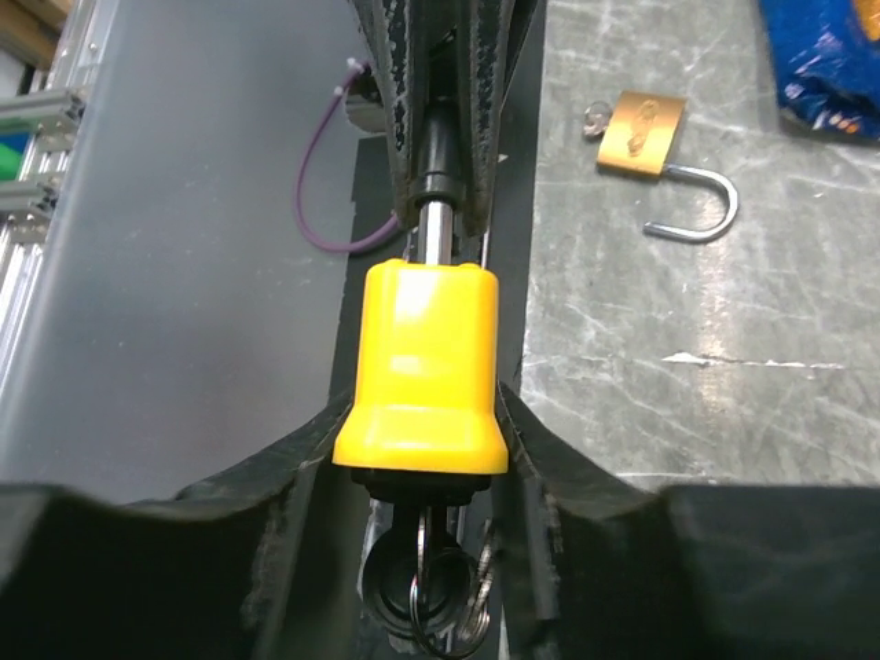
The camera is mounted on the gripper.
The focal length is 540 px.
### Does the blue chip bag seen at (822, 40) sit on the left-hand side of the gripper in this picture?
no

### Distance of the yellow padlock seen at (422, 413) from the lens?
Its depth is about 8.8 centimetres.

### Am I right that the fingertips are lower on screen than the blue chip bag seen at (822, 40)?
Yes.

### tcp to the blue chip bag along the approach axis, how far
Roughly 30.6 centimetres ahead of the tips.

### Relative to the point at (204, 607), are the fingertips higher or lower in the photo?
In the photo, the fingertips appear higher than the point at (204, 607).

